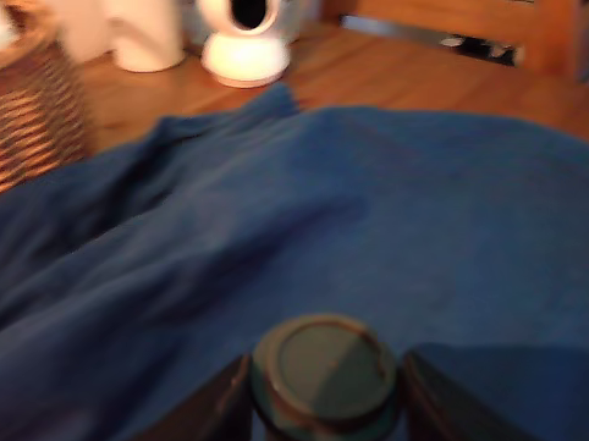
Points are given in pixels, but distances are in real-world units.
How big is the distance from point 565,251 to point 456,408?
0.273 m

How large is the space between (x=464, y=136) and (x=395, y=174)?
6.1 centimetres

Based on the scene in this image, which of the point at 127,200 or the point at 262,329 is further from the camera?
the point at 127,200

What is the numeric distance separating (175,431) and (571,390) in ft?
0.741

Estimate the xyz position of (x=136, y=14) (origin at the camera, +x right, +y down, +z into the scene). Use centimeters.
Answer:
(-15.8, -20.7, 57.0)

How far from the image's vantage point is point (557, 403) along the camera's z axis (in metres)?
0.247

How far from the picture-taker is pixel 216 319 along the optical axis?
29.0cm

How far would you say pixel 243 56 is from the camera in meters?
0.551

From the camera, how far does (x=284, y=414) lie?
11.7 centimetres

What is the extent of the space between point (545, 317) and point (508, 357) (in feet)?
0.130

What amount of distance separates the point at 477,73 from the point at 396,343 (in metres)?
0.391

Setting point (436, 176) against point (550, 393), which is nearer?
point (550, 393)

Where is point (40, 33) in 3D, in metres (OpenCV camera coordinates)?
(-0.156, -0.115, 0.351)

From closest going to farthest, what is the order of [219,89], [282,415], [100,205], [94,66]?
[282,415] < [100,205] < [219,89] < [94,66]

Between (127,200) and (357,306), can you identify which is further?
(127,200)

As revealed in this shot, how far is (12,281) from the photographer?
311 mm

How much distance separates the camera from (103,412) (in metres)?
0.237

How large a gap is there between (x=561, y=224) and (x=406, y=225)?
0.315 ft

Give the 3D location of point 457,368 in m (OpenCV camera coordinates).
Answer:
(0.080, 0.072, 0.265)

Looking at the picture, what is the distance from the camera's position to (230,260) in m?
0.288

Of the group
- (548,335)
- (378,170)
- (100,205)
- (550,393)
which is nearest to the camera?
(550,393)

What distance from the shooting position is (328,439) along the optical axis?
0.372 feet

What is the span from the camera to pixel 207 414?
96 millimetres
